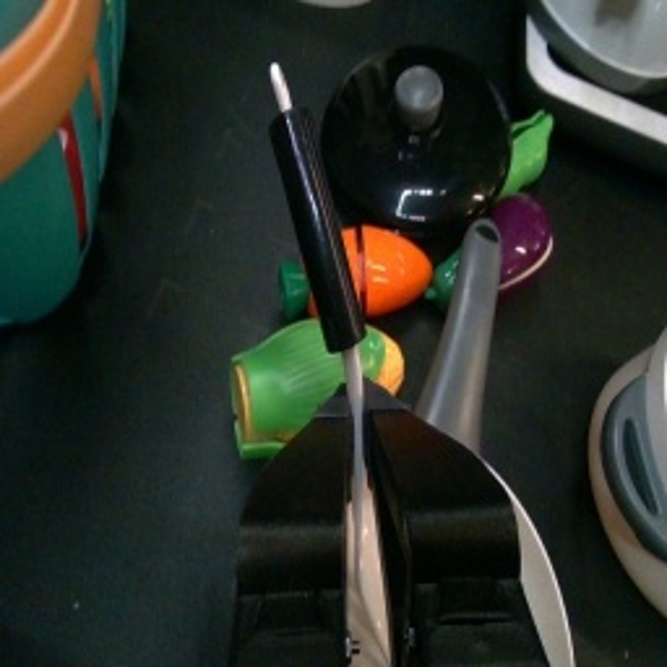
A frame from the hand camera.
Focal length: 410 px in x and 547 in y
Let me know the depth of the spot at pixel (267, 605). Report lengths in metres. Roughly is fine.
about 0.07 m
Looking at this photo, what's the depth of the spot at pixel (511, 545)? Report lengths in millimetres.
about 70 mm
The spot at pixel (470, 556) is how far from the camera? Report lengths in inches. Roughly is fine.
about 3 in
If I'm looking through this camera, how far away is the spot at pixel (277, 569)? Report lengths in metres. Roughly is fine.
about 0.07 m
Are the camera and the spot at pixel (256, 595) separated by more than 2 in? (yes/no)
yes
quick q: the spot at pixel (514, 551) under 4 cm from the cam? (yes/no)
no
